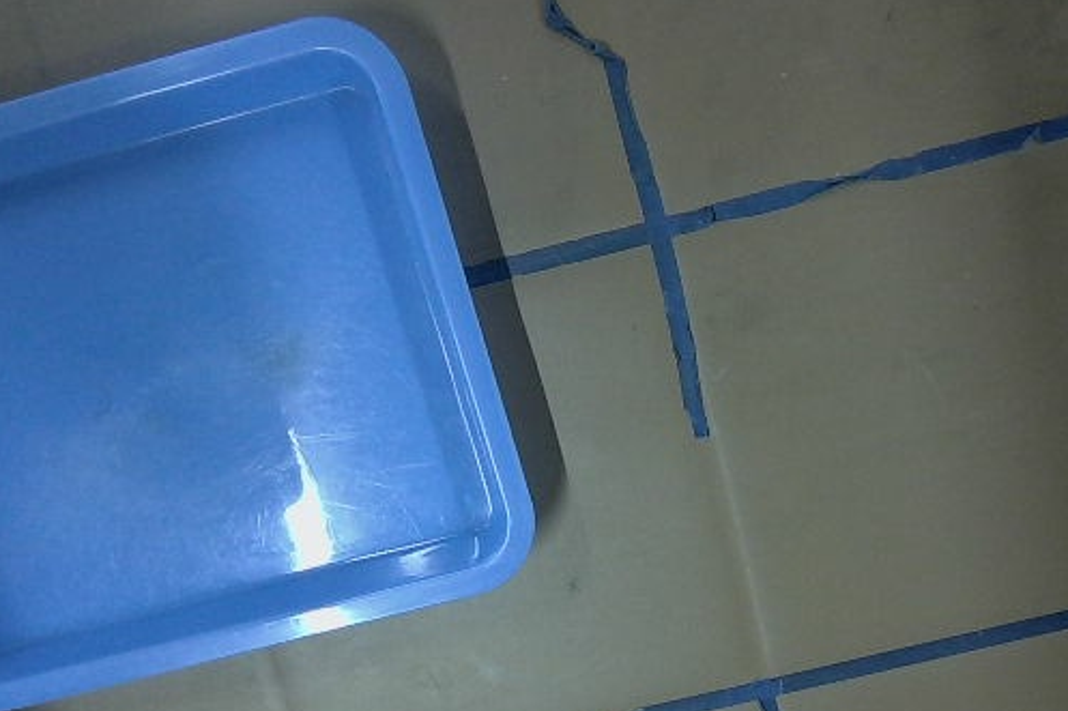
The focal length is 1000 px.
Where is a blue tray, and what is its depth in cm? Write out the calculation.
Pixel: (246, 445)
Opposite edges: (118, 73), (262, 644)
Apparent span = √((262 - 118)² + (644 - 73)²) = 589 px
Physical span ≈ 26.2 cm
Distance = focal length · physical span / apparent span = 1000 · 26.2 / 589 = 44.5 cm
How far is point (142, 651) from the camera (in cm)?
47.8
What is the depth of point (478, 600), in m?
0.505
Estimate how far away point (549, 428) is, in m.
0.487
